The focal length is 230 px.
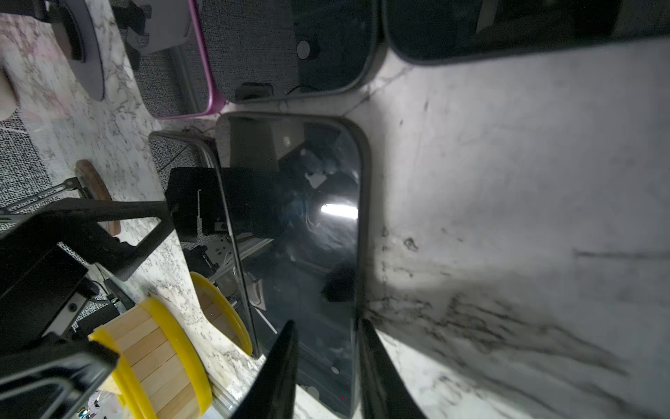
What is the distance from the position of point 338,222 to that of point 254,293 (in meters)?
0.078

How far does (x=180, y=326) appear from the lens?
0.924 ft

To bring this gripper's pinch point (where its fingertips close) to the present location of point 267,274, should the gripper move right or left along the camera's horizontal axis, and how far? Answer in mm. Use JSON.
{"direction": "left", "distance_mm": 27}

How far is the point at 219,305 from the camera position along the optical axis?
16.5cm

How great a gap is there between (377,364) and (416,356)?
1.29 inches

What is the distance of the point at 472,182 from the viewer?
62 millimetres

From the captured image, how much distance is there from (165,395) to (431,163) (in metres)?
0.340

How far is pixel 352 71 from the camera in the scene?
63 mm

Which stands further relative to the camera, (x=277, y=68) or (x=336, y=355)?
(x=336, y=355)

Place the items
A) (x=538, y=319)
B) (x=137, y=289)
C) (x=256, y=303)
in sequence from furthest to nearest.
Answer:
1. (x=137, y=289)
2. (x=256, y=303)
3. (x=538, y=319)

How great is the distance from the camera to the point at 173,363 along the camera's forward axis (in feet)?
0.864

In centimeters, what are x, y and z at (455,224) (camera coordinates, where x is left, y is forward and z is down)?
(-3.8, 6.8, 0.6)

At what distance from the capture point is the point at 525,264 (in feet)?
0.201

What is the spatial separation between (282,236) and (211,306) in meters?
0.117

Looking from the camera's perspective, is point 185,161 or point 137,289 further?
point 137,289

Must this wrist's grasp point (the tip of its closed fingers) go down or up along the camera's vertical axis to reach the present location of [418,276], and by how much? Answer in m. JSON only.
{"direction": "up", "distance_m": 0.026}

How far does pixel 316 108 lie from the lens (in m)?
0.080

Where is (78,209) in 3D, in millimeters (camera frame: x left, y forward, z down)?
(161, 152, 5)

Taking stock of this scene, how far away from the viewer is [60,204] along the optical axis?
0.510 feet

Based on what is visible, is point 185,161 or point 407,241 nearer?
point 407,241

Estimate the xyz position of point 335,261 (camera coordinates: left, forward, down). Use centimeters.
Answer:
(-0.4, 8.7, 2.1)

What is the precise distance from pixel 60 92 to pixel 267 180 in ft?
1.052

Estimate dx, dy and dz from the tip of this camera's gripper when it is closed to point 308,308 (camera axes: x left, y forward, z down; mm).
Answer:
(7, 11, -5)

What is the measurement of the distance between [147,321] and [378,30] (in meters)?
0.359

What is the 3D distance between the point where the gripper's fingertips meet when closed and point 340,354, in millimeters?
18

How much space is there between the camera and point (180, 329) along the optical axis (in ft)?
0.919

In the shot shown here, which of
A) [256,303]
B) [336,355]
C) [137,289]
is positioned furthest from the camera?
[137,289]
